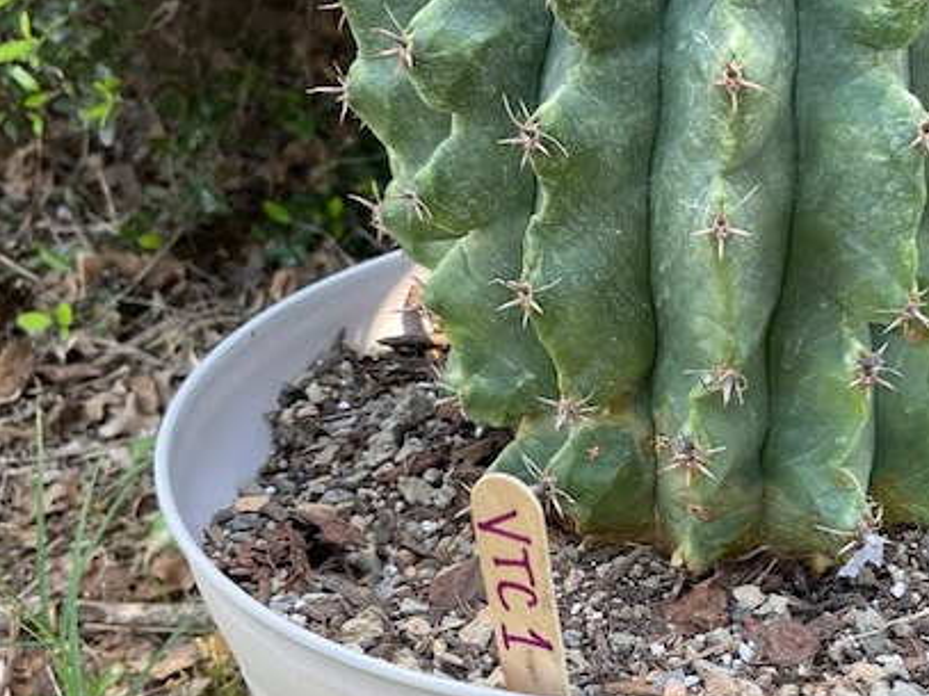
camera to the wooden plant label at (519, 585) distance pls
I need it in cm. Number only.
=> 61.4
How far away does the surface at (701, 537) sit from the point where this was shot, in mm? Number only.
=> 688
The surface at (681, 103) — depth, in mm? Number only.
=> 630
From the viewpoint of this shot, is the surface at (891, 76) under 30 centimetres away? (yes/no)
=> No
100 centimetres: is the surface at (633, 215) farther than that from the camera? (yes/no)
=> No
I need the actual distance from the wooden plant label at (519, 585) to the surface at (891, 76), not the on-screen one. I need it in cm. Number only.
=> 16.5
